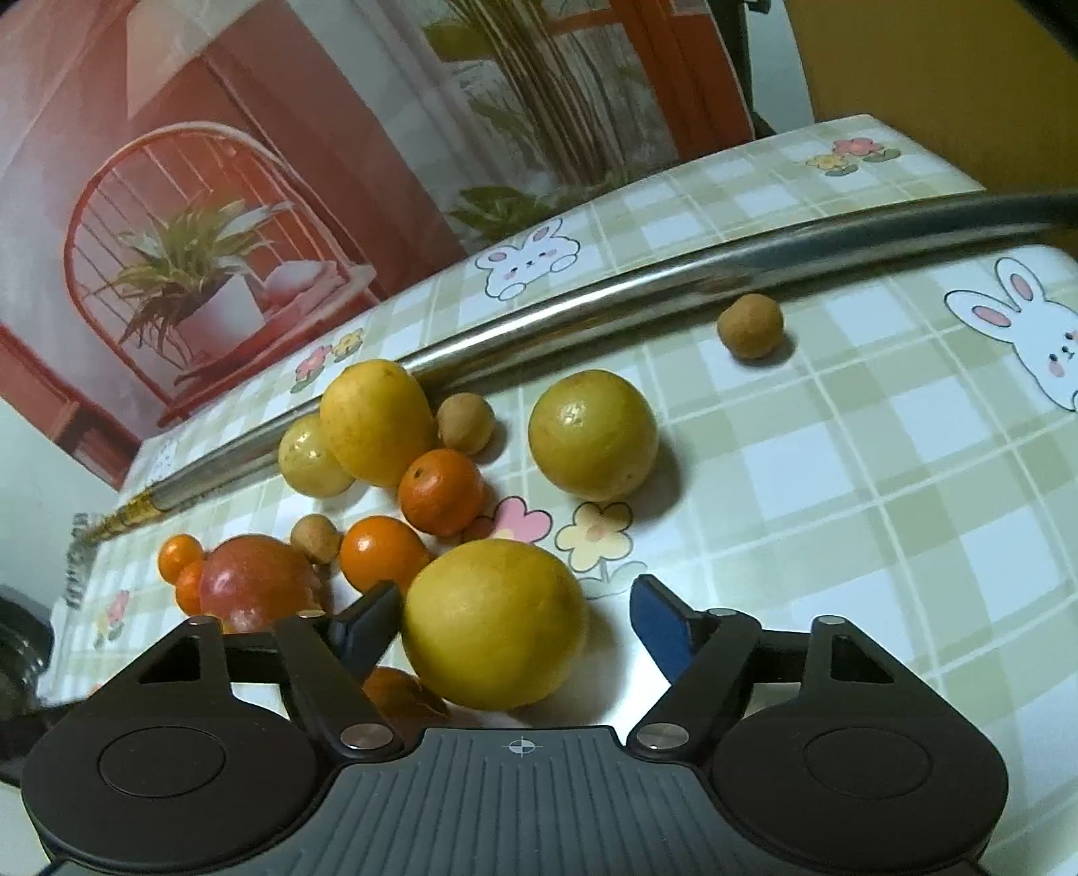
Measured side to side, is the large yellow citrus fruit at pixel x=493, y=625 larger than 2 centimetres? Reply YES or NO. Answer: YES.
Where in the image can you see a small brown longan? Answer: x=750, y=325
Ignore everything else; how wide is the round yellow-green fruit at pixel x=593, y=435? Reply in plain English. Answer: The round yellow-green fruit at pixel x=593, y=435 measures 5 centimetres across.
